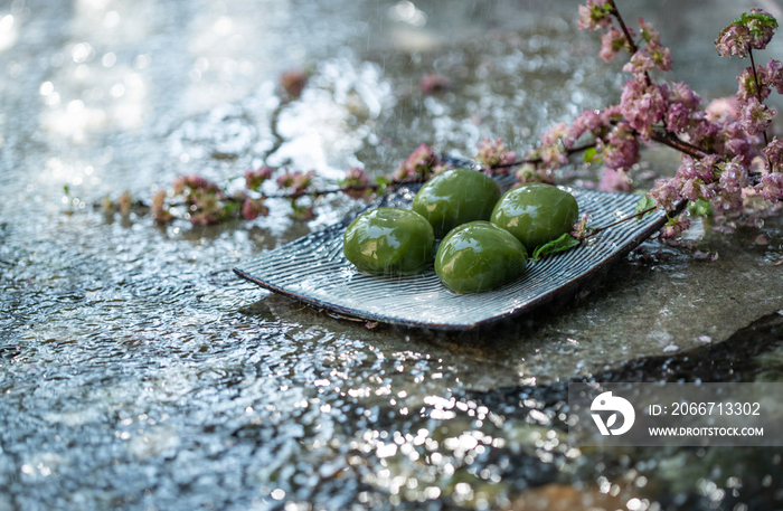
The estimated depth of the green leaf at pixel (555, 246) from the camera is 47 cm.
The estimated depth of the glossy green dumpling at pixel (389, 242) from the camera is 47 cm.
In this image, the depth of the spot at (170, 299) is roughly 50 cm.
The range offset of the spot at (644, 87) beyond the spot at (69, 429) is 9 cm.
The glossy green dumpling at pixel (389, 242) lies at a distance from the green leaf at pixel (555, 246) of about 8 cm.
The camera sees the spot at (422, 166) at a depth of 56 cm.
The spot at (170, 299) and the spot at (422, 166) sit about 17 cm from each other.
